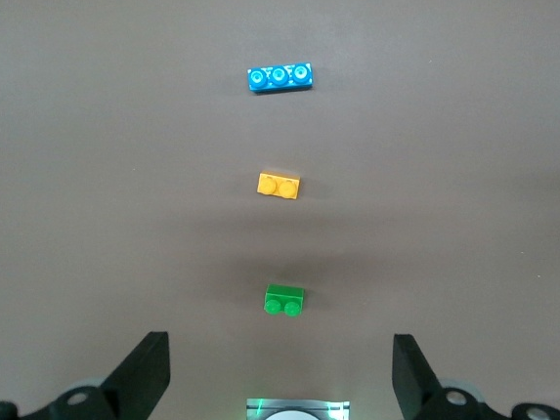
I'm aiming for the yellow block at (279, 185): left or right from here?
left

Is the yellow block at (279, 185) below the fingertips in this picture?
no

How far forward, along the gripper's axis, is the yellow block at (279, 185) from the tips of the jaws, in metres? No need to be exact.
about 0.44 metres

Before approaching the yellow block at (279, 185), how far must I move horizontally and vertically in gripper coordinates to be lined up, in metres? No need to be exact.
0.03 metres to the left, 0.05 metres up

